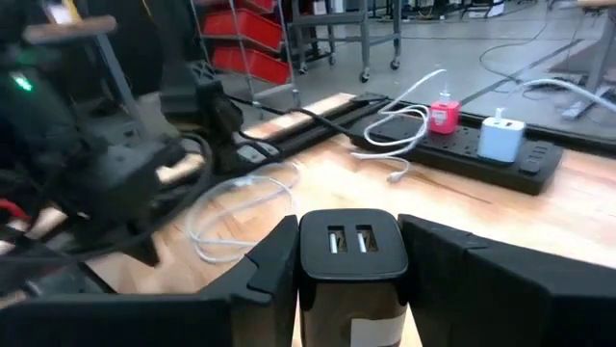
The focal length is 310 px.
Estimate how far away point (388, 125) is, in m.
0.50
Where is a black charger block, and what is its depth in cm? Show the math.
Location: (351, 253)
Edges: (301, 277), (407, 277)
Size in the image = 407 - 301 = 106 px
Real size: about 2.9 cm
Depth = focal length * real size / size in the image = 310 * 2.9 / 106 = 8.5 cm
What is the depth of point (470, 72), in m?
3.21
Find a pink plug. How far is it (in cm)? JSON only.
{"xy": [445, 115], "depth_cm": 45.2}
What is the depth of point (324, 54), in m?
4.53
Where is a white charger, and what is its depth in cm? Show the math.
Location: (500, 137)
Edges: (493, 160), (505, 119)
Size in the image = sqrt((505 - 493)^2 + (160 - 119)^2) = 43 px
Real size: about 5.2 cm
Depth = focal length * real size / size in the image = 310 * 5.2 / 43 = 37.5 cm
